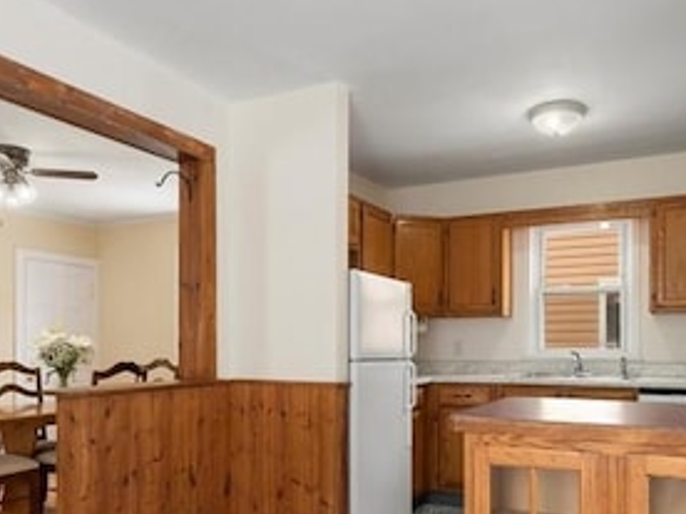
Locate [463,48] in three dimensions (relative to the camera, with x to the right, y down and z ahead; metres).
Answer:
(0.57, -0.94, 3.16)

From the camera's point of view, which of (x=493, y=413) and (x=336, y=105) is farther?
(x=336, y=105)

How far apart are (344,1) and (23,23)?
1.25 m

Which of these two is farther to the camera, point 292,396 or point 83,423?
point 292,396

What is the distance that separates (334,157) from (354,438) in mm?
1486

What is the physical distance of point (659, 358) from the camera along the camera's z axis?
14.7 feet

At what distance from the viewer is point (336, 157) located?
11.5 ft

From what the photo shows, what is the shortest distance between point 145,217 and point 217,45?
13.2 ft

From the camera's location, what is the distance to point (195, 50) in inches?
127

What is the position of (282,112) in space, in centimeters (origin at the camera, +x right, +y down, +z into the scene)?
(-32, -75, 368)

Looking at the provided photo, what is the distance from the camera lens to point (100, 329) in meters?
7.10

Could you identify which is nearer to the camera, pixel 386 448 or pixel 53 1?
pixel 53 1

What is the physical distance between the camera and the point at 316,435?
331 centimetres

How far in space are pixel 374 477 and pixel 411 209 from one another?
2709 mm

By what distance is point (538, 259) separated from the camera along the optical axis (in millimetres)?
4994

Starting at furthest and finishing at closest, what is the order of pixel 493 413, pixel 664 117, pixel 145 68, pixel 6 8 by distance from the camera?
pixel 664 117 → pixel 145 68 → pixel 6 8 → pixel 493 413

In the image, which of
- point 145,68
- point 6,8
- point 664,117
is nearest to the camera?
point 6,8

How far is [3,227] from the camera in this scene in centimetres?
628

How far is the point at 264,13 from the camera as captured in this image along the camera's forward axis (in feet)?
9.42

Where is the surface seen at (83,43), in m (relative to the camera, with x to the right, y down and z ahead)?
(-1.10, -0.88, 3.00)

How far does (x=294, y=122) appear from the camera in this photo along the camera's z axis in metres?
3.64

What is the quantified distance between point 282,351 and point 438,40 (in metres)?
1.71

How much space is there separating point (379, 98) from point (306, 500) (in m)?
2.23
